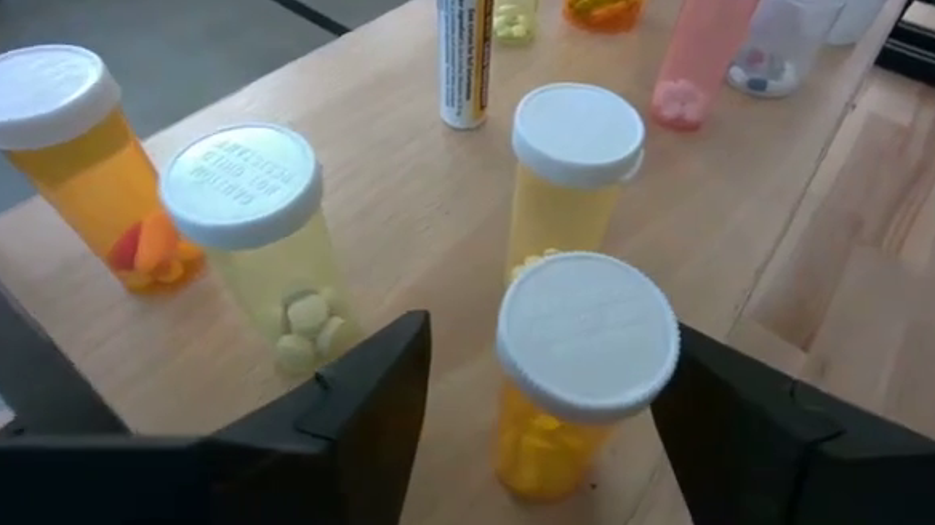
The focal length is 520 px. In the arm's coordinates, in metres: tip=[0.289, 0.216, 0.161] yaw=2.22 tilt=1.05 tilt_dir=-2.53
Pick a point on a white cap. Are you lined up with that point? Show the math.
White cap: at (583, 348)
Where the gripper would land, going straight down: (545, 337)
Offset right in the image ≈ 0.000 m
Offset up in the image ≈ -0.019 m
Image right, in the arm's axes = (cos(yaw), sin(yaw)) = (cos(2.22), sin(2.22)) = (-0.605, 0.797)
Image up, in the arm's axes = (-sin(yaw), cos(yaw)) = (-0.797, -0.605)
Move = offset right × image right + offset up × image up = 0.000 × (-0.605, 0.797) + (-0.019) × (-0.797, -0.605) = (0.015, 0.011) m
New position = tip + move = (0.289, 0.216) + (0.015, 0.011) = (0.304, 0.227) m
Length of the move = √(0.015² + 0.011²) = 0.019 m
Lined up (within 0.02 m)? 0.019 < 0.02, so yes
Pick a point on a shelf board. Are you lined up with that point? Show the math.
Shelf board: at (383, 196)
Where the gripper would land, going straight down: (545, 337)
Offset right in the image ≈ -0.047 m
Offset up in the image ≈ 0.071 m
Image right, in the arm's axes = (cos(yaw), sin(yaw)) = (cos(2.22), sin(2.22)) = (-0.605, 0.797)
Image up, in the arm's axes = (-sin(yaw), cos(yaw)) = (-0.797, -0.605)
Move = offset right × image right + offset up × image up = -0.047 × (-0.605, 0.797) + 0.071 × (-0.797, -0.605) = (-0.028, -0.080) m
New position = tip + move = (0.289, 0.216) + (-0.028, -0.080) = (0.261, 0.136) m
Length of the move = √((-0.028)² + (-0.080)²) = 0.085 m
Lined up (within 0.02 m)? 0.085 ≥ 0.02, so no
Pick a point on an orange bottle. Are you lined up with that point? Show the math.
Orange bottle: at (79, 164)
Where the gripper would land, going straight down: (545, 337)
Offset right in the image ≈ -0.103 m
Offset up in the image ≈ 0.030 m
Image right, in the arm's axes = (cos(yaw), sin(yaw)) = (cos(2.22), sin(2.22)) = (-0.605, 0.797)
Image up, in the arm's axes = (-sin(yaw), cos(yaw)) = (-0.797, -0.605)
Move = offset right × image right + offset up × image up = -0.103 × (-0.605, 0.797) + 0.030 × (-0.797, -0.605) = (0.038, -0.100) m
New position = tip + move = (0.289, 0.216) + (0.038, -0.100) = (0.327, 0.116) m
Length of the move = √(0.038² + (-0.100)²) = 0.107 m
Lined up (within 0.02 m)? 0.107 ≥ 0.02, so no
